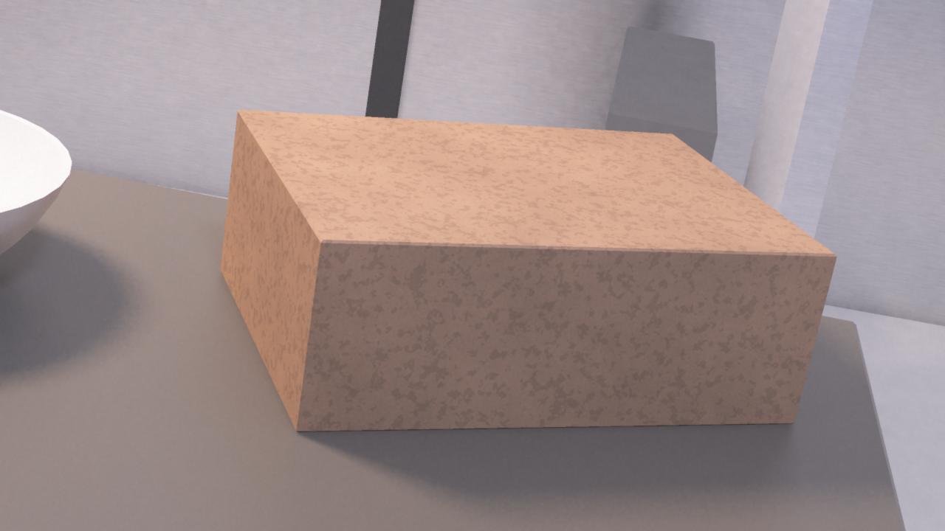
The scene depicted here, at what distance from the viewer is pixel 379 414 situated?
0.531m

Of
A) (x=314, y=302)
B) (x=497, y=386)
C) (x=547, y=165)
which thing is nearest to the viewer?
(x=314, y=302)

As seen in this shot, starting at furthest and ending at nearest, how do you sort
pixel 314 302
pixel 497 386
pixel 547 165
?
pixel 547 165 > pixel 497 386 > pixel 314 302

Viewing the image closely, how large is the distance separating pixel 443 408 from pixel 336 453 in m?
0.043

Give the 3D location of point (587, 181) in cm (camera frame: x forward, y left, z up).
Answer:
(60.0, -4.3, 3.1)

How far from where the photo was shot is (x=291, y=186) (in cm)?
54.2

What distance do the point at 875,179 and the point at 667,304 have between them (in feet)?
7.427

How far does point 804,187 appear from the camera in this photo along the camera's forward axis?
1.537 m

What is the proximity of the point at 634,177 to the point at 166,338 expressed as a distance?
18.7cm

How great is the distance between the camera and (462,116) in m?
2.748

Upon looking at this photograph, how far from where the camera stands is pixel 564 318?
1.769 ft

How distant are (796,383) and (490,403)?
11.9 centimetres

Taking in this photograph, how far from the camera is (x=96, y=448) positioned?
49.3 cm

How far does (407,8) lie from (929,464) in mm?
1113

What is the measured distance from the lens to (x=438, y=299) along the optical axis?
521mm

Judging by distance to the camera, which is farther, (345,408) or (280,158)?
(280,158)

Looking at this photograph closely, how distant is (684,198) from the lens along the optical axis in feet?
1.968

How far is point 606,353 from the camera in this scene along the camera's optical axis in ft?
1.806

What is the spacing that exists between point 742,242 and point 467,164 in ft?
0.351

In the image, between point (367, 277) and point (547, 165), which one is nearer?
point (367, 277)

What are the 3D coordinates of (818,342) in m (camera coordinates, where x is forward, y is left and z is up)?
(0.671, -0.145, -0.032)

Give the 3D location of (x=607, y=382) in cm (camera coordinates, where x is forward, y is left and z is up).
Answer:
(55.5, -4.7, -4.1)
